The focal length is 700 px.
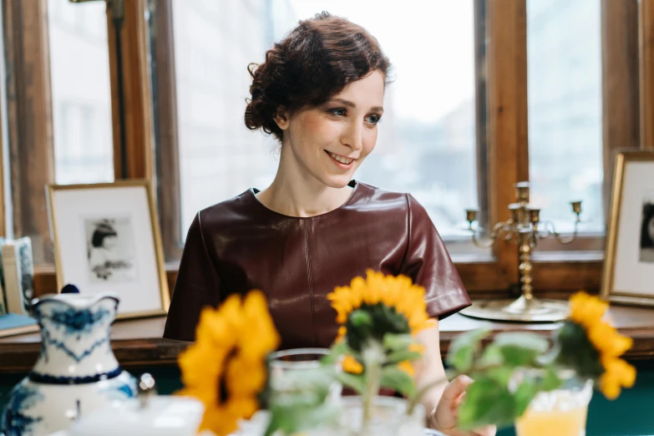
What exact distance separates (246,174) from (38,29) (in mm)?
753

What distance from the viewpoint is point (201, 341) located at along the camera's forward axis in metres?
0.47

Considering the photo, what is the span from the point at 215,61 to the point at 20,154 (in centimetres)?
65

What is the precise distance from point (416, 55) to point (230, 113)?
1.91ft

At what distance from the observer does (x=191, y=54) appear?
6.88 ft

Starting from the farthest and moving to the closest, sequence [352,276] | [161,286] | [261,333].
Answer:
[161,286]
[352,276]
[261,333]

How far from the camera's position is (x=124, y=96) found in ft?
6.59

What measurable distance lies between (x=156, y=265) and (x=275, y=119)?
2.21 feet

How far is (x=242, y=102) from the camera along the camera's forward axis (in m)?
2.10

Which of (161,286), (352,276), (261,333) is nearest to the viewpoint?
(261,333)

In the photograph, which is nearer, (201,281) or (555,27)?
(201,281)

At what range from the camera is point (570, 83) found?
80.3 inches

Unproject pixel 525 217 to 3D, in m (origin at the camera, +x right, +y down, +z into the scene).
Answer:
(0.51, 0.00, 1.80)

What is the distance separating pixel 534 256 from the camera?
2014 millimetres

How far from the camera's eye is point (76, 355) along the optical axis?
2.60 ft

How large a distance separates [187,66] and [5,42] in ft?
1.80

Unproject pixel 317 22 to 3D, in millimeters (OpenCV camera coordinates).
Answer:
(-19, -393, 1405)

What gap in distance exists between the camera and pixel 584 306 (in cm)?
56

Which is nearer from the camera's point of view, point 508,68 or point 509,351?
point 509,351

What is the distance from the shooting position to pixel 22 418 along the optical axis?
774mm

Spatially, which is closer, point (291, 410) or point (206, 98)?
point (291, 410)

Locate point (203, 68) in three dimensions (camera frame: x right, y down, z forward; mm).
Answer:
(-371, -450, 2094)

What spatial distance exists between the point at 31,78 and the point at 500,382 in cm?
193
